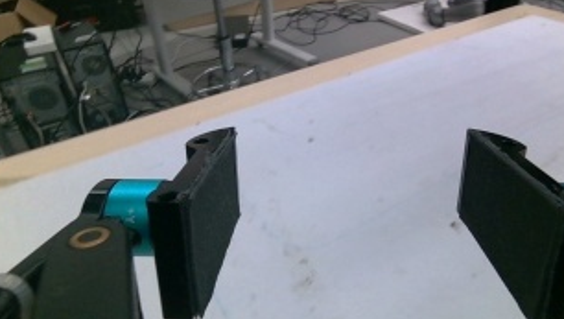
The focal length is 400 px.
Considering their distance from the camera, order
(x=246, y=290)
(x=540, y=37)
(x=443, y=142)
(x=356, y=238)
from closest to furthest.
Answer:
(x=246, y=290) → (x=356, y=238) → (x=443, y=142) → (x=540, y=37)

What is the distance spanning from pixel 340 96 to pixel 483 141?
0.358 metres

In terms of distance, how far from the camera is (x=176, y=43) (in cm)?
228.9

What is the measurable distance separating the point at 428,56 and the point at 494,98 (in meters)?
0.126

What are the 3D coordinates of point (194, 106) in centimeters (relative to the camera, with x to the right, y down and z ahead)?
(-9.7, -6.0, 44.9)

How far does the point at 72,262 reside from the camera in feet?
0.206

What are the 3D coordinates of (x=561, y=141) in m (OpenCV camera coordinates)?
(0.263, -0.017, 0.356)

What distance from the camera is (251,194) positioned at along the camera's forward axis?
32.4 centimetres

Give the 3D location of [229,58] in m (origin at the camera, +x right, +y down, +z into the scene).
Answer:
(-0.198, -0.388, 1.521)

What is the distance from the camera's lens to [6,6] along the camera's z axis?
2.156 m

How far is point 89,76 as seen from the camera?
4.853 feet

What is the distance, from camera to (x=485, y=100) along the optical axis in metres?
0.421

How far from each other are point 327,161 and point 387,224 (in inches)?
3.39

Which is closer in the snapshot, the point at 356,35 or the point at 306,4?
the point at 356,35

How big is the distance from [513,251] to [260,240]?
0.722 feet

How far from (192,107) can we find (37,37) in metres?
1.253

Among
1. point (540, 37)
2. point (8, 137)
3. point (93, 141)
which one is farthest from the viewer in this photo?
point (8, 137)

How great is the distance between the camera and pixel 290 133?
15.37 inches

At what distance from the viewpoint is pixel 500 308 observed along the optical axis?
0.233 m

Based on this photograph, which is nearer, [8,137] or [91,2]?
[8,137]

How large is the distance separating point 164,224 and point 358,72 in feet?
1.474

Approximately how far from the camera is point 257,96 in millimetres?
467

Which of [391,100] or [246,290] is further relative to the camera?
[391,100]
